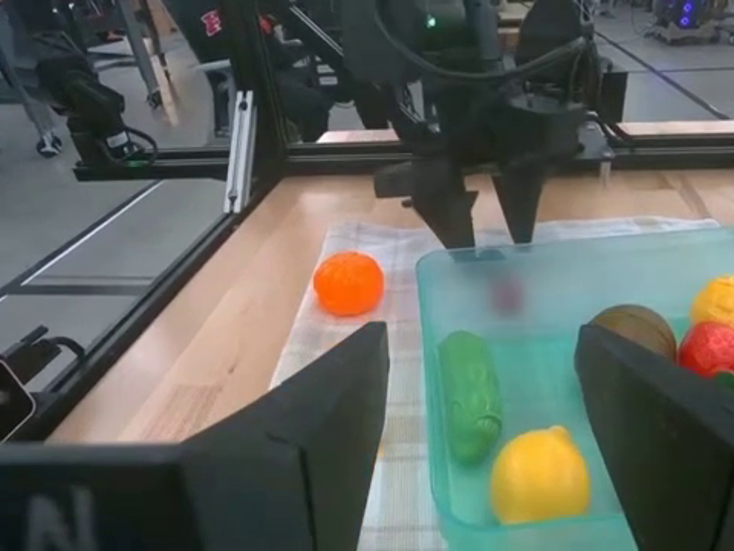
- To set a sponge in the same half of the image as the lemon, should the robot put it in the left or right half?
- Right
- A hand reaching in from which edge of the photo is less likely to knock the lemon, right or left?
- Left
